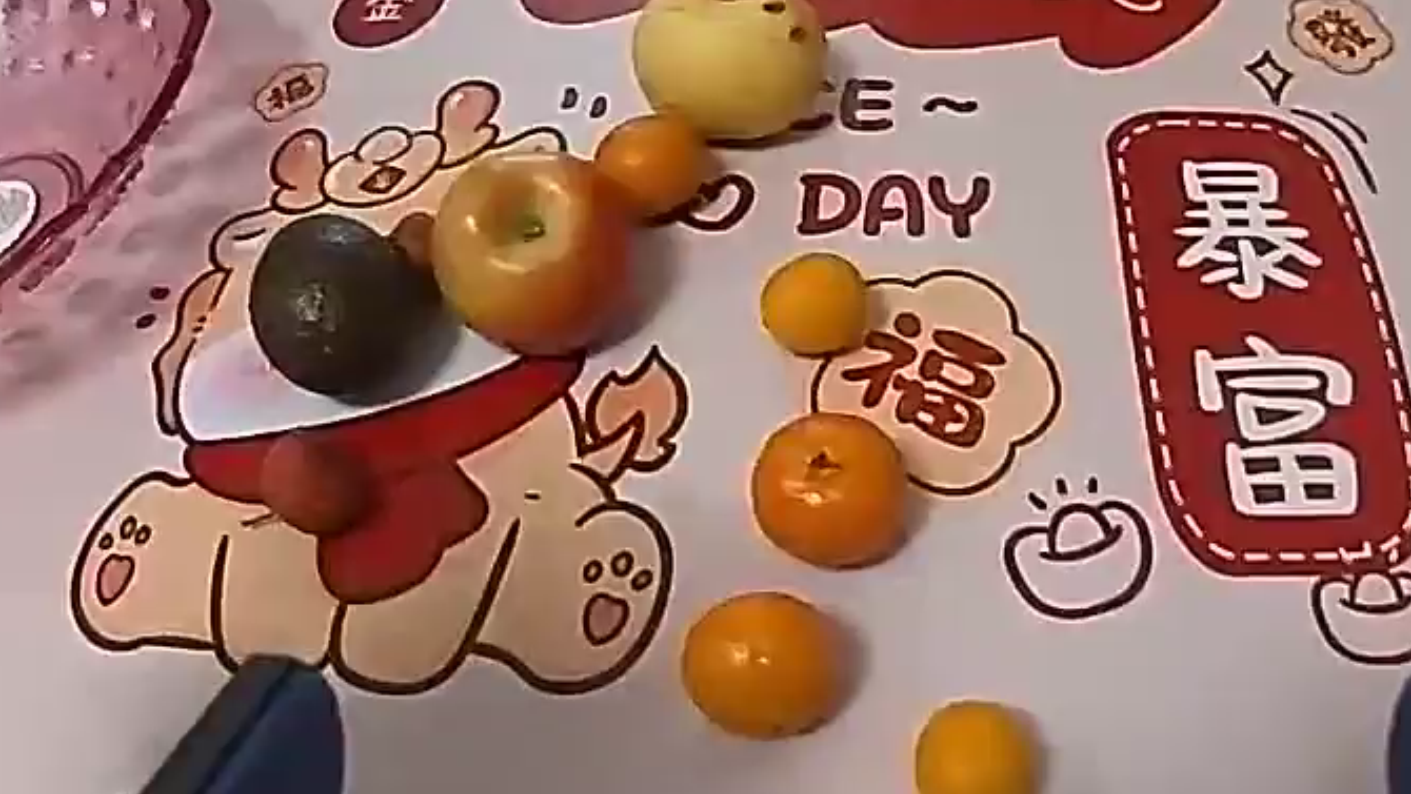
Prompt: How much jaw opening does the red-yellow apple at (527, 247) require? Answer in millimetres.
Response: 64 millimetres

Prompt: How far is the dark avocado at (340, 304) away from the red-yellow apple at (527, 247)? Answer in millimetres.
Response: 64 millimetres

